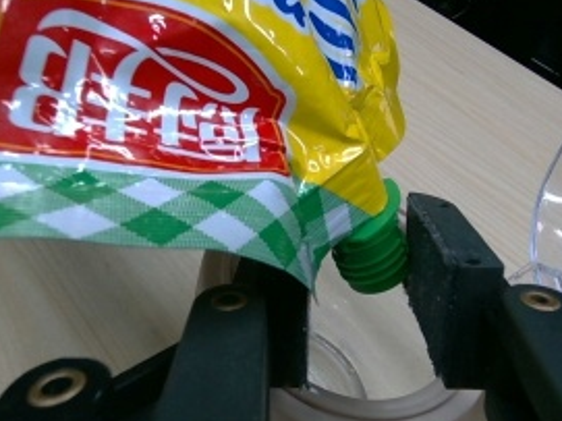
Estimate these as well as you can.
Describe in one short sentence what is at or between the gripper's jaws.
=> A colourful pouch with a green spout is at the jaws, with the spout between them.
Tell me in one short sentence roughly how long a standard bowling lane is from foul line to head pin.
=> A standard bowling lane is about 18.3 metres (60 feet) from the foul line to the head pin.
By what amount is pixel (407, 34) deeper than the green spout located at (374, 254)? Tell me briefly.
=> I'd say 38.5 cm.
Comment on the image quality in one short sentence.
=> The image is a bit soft and low in resolution, with bright glare on the shiny packaging.
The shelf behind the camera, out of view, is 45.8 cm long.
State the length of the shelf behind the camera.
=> 45.8 cm
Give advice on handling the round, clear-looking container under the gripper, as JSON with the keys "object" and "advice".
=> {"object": "round container", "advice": "Keep it upright and steady, and avoid knocking its rim with the jaws."}
